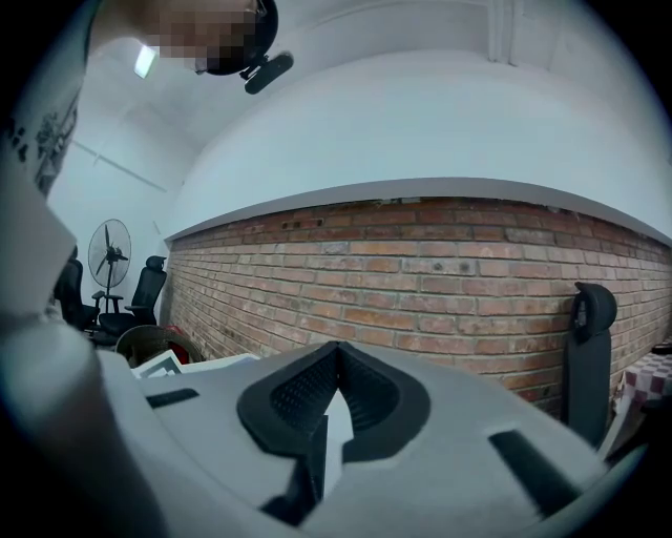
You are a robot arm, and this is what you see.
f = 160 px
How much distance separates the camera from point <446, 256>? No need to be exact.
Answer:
approximately 0.43 m
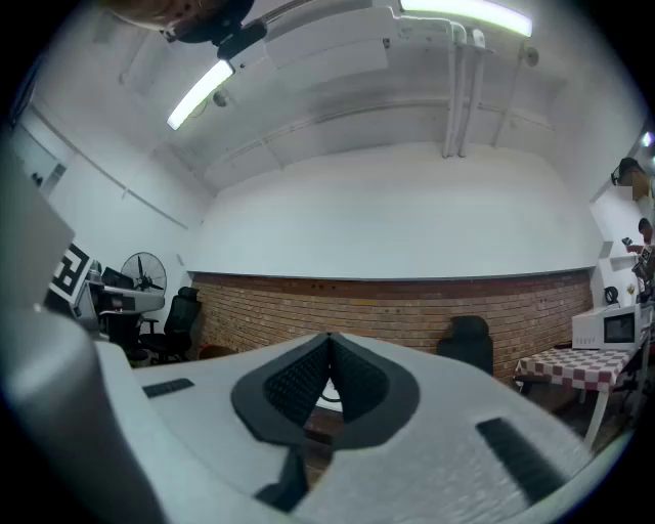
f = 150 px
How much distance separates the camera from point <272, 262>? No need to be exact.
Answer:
approximately 1.45 m
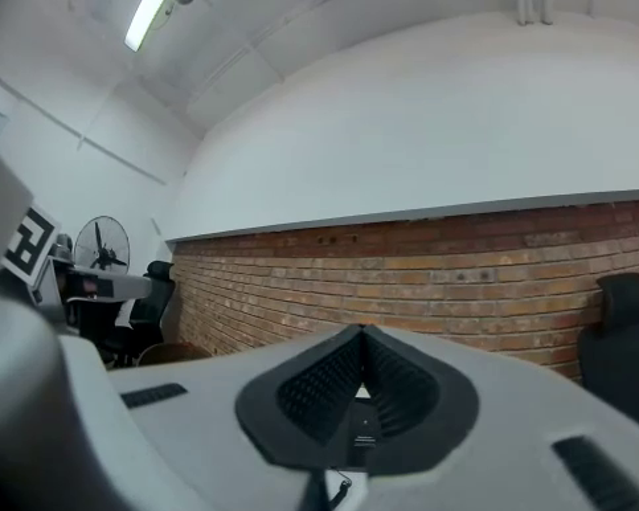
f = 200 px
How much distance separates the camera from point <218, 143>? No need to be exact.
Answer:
approximately 2.08 m
